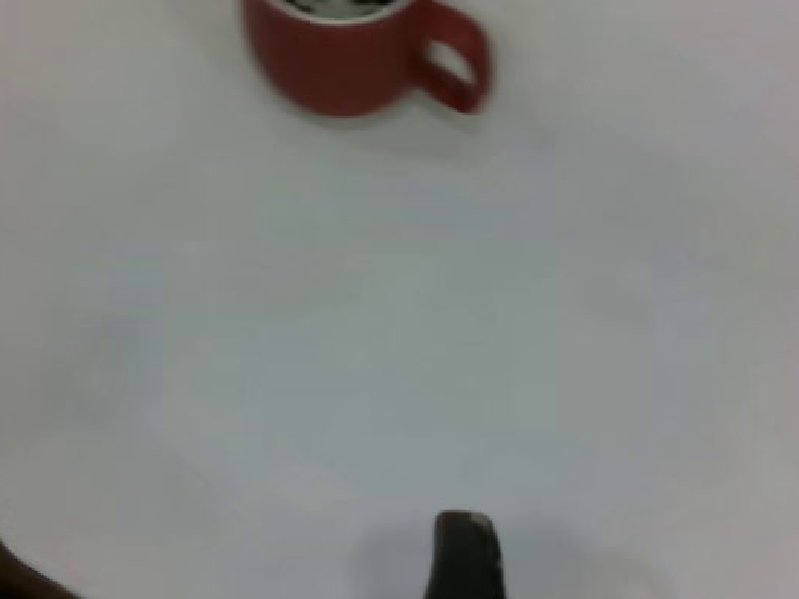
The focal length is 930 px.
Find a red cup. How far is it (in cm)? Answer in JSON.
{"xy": [344, 66], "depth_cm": 41.9}
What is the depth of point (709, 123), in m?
0.472
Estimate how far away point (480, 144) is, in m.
0.466
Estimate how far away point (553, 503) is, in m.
0.430
